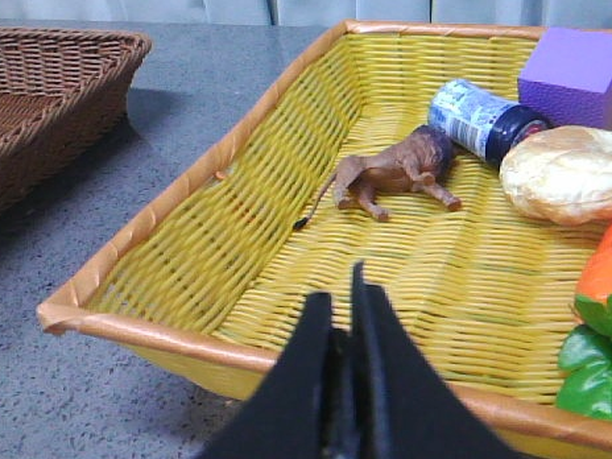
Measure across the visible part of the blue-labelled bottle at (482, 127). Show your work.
Actual size ≈ 4.2 cm
Edge pixels: (468, 149), (501, 98)
Size in the image = √((501 − 468)² + (149 − 98)²) = 61 px
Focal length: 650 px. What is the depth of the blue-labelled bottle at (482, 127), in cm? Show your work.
Depth = focal length × actual size / size in the image = 650 × 4.2 / 61 = 44.8 cm
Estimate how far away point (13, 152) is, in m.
0.43
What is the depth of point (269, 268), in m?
0.39
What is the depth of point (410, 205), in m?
0.44
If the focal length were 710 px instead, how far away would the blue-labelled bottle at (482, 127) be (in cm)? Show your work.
Depth = focal length × actual size / size in the image = 710 × 4.2 / 61 = 48.9 cm
